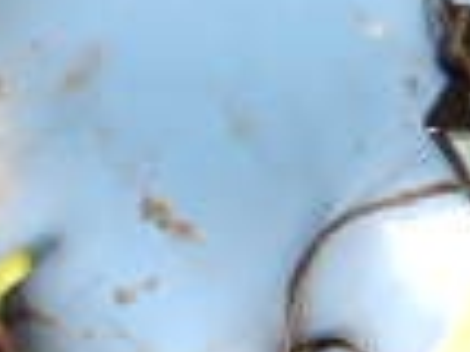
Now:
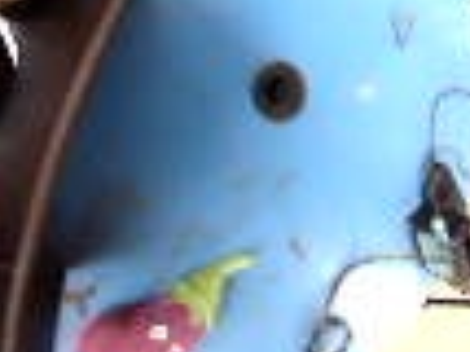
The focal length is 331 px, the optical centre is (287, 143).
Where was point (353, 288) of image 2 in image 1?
[341, 275]
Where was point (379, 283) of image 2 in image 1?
[397, 253]
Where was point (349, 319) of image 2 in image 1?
[349, 329]
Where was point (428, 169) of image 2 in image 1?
[440, 16]
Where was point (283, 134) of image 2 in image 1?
out of view
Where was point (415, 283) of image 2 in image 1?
[469, 233]
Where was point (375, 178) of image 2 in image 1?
[325, 38]
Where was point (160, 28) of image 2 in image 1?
out of view
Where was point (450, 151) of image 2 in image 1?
out of view
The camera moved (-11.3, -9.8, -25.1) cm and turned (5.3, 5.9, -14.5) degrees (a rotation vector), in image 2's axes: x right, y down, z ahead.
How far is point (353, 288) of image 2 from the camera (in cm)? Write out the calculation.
In image 1: (341, 275)
Lens distortion: too large to triangulate
Estimated depth ≈ 49.4 cm
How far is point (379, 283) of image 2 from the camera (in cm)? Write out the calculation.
In image 1: (397, 253)
Lens distortion: too large to triangulate
Estimated depth ≈ 52.6 cm
